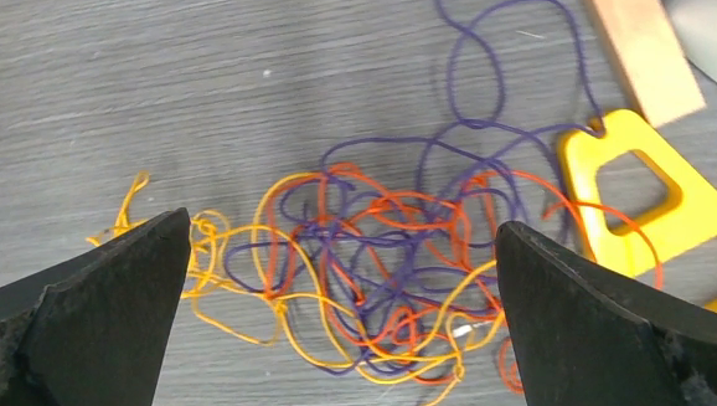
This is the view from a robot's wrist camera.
- the tan block at [640, 36] vs the spot at [526, 373] closest: the spot at [526, 373]
- camera depth of the spot at [445, 130]: 263 mm
- the spot at [525, 299] depth from viewpoint: 127 mm
- straight-line distance the spot at [630, 252] to the tan block at [640, 36]: 97 mm
- the spot at [10, 271] depth: 298 mm
- farther item, the spot at [55, 163] vs the spot at [578, 349]: the spot at [55, 163]
